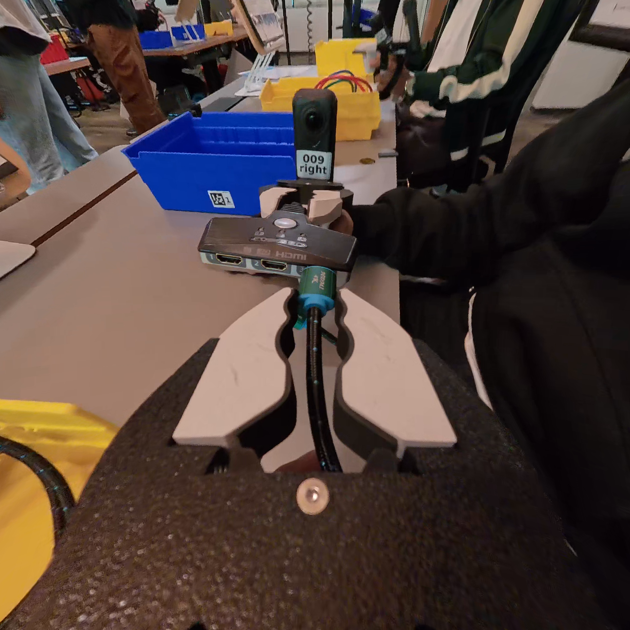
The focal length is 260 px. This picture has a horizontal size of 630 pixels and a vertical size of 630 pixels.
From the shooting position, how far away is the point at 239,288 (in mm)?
354

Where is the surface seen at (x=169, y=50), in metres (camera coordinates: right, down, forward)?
(-1.275, -2.322, 2.322)

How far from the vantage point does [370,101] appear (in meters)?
0.618

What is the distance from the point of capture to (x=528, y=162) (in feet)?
0.996

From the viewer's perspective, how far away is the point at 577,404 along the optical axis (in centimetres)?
19.8

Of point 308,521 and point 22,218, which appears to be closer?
point 308,521

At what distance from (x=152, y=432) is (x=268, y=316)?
0.175ft

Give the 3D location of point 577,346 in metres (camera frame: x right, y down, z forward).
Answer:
(0.211, 0.026, 0.212)

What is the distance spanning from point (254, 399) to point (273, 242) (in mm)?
108

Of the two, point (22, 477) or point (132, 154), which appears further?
point (132, 154)

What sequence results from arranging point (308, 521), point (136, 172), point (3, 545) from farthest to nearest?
1. point (136, 172)
2. point (3, 545)
3. point (308, 521)

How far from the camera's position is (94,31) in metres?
1.682

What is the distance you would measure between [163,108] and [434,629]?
3.409 feet

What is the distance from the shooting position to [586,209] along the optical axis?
262mm

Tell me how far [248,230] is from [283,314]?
0.269 feet

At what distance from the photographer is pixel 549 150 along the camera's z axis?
0.283 metres

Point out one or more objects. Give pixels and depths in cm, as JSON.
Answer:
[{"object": "switch", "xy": [278, 244], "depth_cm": 15.5}]

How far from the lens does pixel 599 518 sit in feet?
0.591
